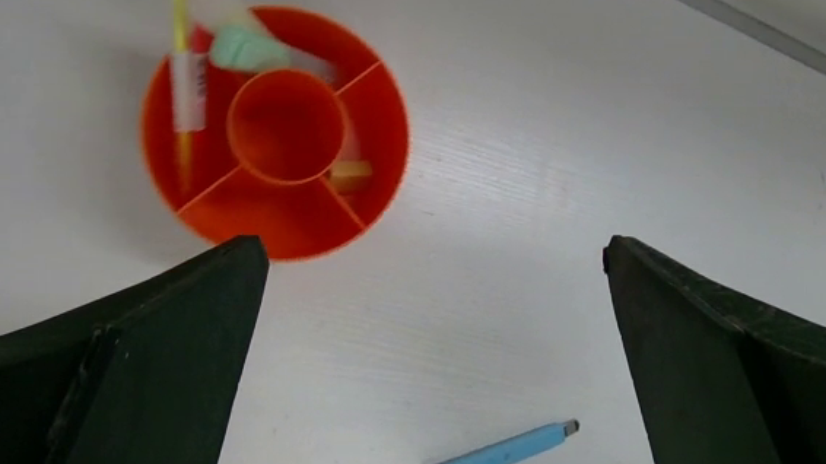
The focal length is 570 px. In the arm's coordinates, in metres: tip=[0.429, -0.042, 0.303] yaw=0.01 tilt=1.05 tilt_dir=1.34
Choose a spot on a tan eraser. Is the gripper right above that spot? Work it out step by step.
Tan eraser: pixel (350, 172)
Going straight down, the gripper lands at: (319, 249)
Error right in the image ≈ 0.024 m
Error up in the image ≈ 0.050 m
Image right, in the arm's axes = (cos(yaw), sin(yaw)) = (cos(0.01), sin(0.01)) = (1.000, 0.010)
Image up, in the arm's axes = (-sin(yaw), cos(yaw)) = (-0.010, 1.000)
Move = error right × image right + error up × image up = 0.024 × (1.000, 0.010) + 0.050 × (-0.010, 1.000) = (0.024, 0.050) m
New position = tip + move = (0.429, -0.042) + (0.024, 0.050) = (0.453, 0.008) m
Distance to move = √(0.024² + 0.050²) = 0.055 m
Lined up (within 0.02 m)? 0.055 ≥ 0.02, so no
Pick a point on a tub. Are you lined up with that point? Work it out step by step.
Tub: pixel (279, 242)
Going straight down, the gripper lands at: (319, 249)
Error right in the image ≈ -0.021 m
Error up in the image ≈ 0.004 m
Image right, in the arm's axes = (cos(yaw), sin(yaw)) = (cos(0.01), sin(0.01)) = (1.000, 0.010)
Image up, in the arm's axes = (-sin(yaw), cos(yaw)) = (-0.010, 1.000)
Move = error right × image right + error up × image up = -0.021 × (1.000, 0.010) + 0.004 × (-0.010, 1.000) = (-0.021, 0.004) m
New position = tip + move = (0.429, -0.042) + (-0.021, 0.004) = (0.408, -0.038) m
Distance to move = √((-0.021)² + 0.004²) = 0.021 m
Lined up (within 0.02 m)? 0.021 ≥ 0.02, so no
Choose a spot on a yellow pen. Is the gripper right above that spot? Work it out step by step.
Yellow pen: pixel (178, 16)
Going straight down, the gripper lands at: (319, 249)
Error right in the image ≈ -0.078 m
Error up in the image ≈ 0.119 m
Image right, in the arm's axes = (cos(yaw), sin(yaw)) = (cos(0.01), sin(0.01)) = (1.000, 0.010)
Image up, in the arm's axes = (-sin(yaw), cos(yaw)) = (-0.010, 1.000)
Move = error right × image right + error up × image up = -0.078 × (1.000, 0.010) + 0.119 × (-0.010, 1.000) = (-0.079, 0.118) m
New position = tip + move = (0.429, -0.042) + (-0.079, 0.118) = (0.350, 0.076) m
Distance to move = √((-0.079)² + 0.118²) = 0.142 m
Lined up (within 0.02 m)? 0.142 ≥ 0.02, so no
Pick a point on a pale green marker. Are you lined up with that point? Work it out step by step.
Pale green marker: pixel (250, 48)
Going straight down, the gripper lands at: (319, 249)
Error right in the image ≈ -0.042 m
Error up in the image ≈ 0.104 m
Image right, in the arm's axes = (cos(yaw), sin(yaw)) = (cos(0.01), sin(0.01)) = (1.000, 0.010)
Image up, in the arm's axes = (-sin(yaw), cos(yaw)) = (-0.010, 1.000)
Move = error right × image right + error up × image up = -0.042 × (1.000, 0.010) + 0.104 × (-0.010, 1.000) = (-0.043, 0.104) m
New position = tip + move = (0.429, -0.042) + (-0.043, 0.104) = (0.386, 0.062) m
Distance to move = √((-0.043)² + 0.104²) = 0.113 m
Lined up (within 0.02 m)? 0.113 ≥ 0.02, so no
